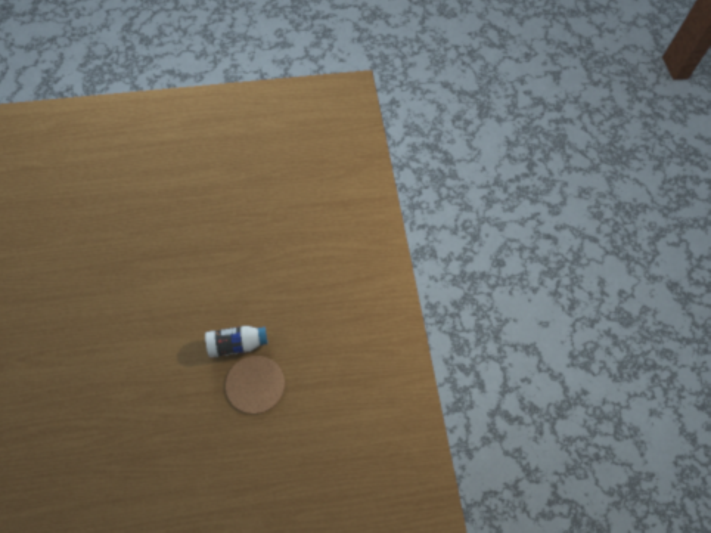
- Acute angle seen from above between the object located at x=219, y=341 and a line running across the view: 11°
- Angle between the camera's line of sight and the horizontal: 63°
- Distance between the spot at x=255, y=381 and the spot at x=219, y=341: 3.6 inches
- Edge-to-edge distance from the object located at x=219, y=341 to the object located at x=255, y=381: 0.4 inches
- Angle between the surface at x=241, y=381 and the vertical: 90°
